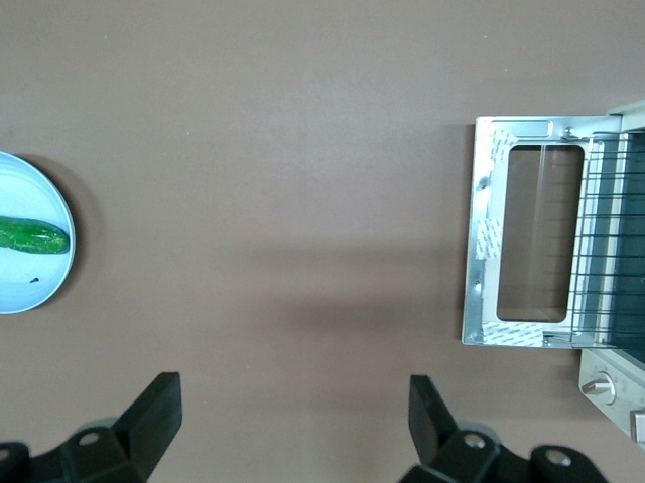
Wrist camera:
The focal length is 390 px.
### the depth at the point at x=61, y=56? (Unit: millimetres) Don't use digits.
five hundred fourteen millimetres

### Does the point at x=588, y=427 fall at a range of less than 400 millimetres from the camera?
no

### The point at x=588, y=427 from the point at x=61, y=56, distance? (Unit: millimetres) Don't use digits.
eight hundred ninety-seven millimetres

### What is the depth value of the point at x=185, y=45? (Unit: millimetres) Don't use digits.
five hundred four millimetres

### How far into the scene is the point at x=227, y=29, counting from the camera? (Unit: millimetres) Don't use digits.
four hundred ninety-nine millimetres

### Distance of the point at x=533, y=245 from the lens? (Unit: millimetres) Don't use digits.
five hundred twenty-two millimetres

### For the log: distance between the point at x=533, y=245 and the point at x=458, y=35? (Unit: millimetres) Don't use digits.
two hundred ninety-one millimetres

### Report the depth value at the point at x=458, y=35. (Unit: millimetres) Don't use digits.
four hundred eighty-six millimetres

